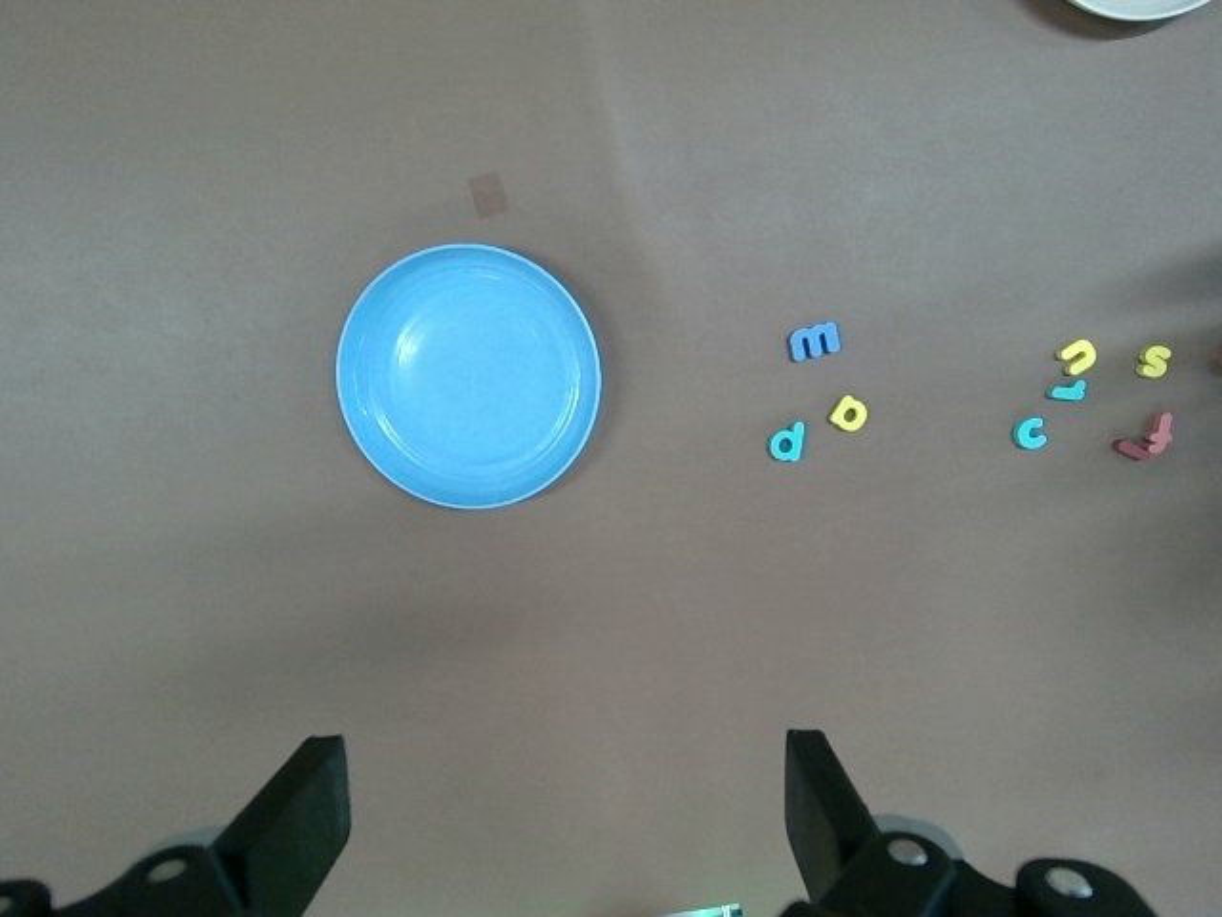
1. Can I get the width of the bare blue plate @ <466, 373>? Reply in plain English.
The width of the bare blue plate @ <466, 373> is 19.8cm.
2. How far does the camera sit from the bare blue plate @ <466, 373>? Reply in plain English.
The distance from the camera to the bare blue plate @ <466, 373> is 56.8cm.
